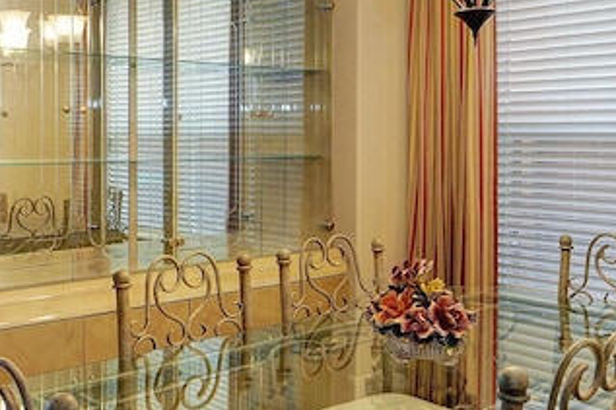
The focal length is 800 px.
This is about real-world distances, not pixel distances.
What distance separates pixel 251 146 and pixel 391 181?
0.84m

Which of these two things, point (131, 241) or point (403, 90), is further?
point (403, 90)

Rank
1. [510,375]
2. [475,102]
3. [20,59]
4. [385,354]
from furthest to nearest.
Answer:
[475,102] → [20,59] → [385,354] → [510,375]

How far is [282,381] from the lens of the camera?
2.18 metres

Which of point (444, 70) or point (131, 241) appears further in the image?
point (444, 70)

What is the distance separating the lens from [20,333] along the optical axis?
2659 mm

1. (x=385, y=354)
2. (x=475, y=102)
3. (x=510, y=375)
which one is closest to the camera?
(x=510, y=375)

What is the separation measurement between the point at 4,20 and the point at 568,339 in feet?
7.15

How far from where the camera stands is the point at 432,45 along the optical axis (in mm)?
3841

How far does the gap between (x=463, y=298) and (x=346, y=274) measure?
0.69m

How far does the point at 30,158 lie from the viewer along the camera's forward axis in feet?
9.52

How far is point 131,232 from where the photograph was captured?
10.4ft

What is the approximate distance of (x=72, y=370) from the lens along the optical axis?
2.24m

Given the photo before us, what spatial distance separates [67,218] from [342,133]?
1493mm

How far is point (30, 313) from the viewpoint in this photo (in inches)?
107

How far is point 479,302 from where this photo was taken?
3.05 m

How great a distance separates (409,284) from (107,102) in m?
1.45

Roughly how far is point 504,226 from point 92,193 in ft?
5.98

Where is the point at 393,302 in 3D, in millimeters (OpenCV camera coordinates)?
(248, 282, 2313)

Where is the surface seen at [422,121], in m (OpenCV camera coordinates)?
(0.56, -0.41, 3.89)

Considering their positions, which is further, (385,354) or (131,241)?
(131,241)

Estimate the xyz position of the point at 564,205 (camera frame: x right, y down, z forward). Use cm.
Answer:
(110, 0, 344)

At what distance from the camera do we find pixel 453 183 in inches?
147
